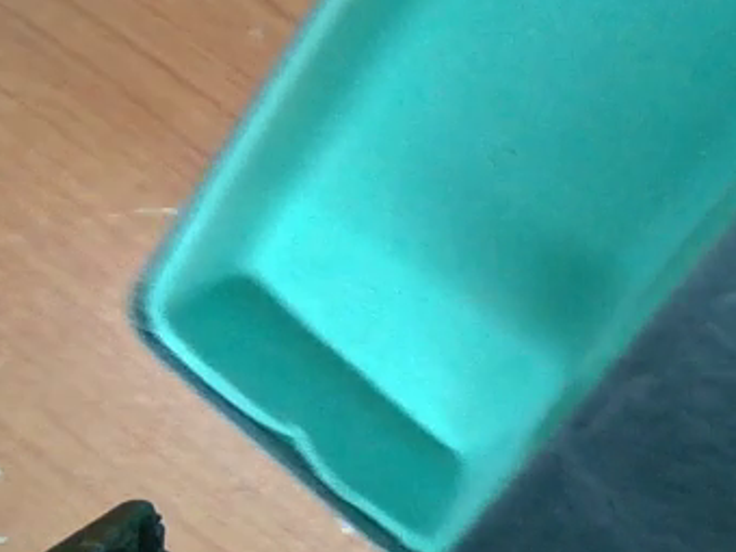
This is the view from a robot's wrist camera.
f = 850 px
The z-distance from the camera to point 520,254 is 12.8 cm.
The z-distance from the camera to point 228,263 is 14.5 cm.
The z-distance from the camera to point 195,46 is 14.3 cm.
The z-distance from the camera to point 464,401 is 13.9 cm.
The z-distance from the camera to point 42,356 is 17.3 cm.
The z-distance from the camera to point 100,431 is 17.2 cm.
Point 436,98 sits 12.8 cm from the camera.
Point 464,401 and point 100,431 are 7.6 cm apart.
